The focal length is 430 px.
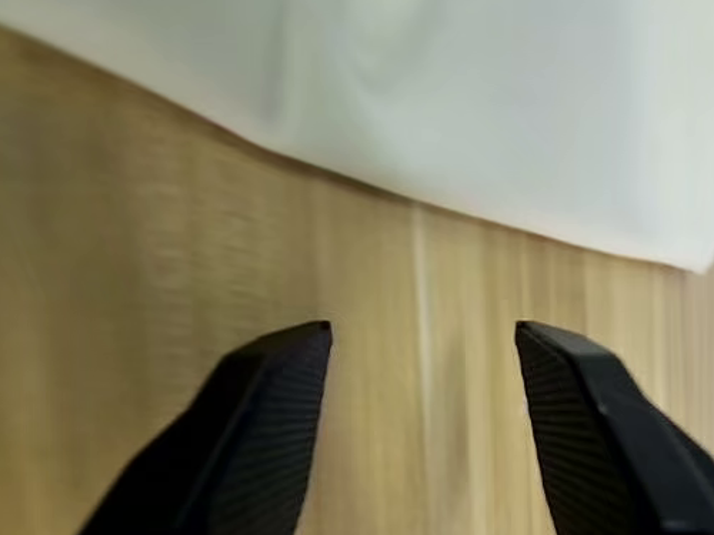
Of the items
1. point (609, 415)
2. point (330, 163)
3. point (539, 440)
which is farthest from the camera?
point (330, 163)

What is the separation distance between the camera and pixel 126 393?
88 millimetres

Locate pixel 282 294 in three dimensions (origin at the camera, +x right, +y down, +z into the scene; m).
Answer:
(-0.018, 0.007, 0.106)

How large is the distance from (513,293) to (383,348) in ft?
0.189

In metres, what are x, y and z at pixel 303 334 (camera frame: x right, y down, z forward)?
(-0.011, 0.013, 0.086)

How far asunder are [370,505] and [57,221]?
102 mm

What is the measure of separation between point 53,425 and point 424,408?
92 millimetres

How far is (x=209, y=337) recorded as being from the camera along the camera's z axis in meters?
0.096

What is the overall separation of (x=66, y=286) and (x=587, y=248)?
17.1 centimetres

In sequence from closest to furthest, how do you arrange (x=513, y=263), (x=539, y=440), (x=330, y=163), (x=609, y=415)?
(x=609, y=415) → (x=539, y=440) → (x=330, y=163) → (x=513, y=263)

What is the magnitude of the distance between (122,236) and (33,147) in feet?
0.067

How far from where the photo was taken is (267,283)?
104 mm

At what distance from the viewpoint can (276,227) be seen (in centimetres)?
10.6

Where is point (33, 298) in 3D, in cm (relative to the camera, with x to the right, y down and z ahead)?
(-5.9, 0.6, 8.1)

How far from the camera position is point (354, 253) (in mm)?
118

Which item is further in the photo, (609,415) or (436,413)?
(436,413)

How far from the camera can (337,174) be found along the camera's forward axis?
116mm

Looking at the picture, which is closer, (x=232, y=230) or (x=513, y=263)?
(x=232, y=230)

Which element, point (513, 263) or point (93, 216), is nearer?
point (93, 216)

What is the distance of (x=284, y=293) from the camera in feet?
0.350

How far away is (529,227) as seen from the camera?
150mm

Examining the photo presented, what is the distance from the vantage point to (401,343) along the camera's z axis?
0.126m

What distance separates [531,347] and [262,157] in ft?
0.241
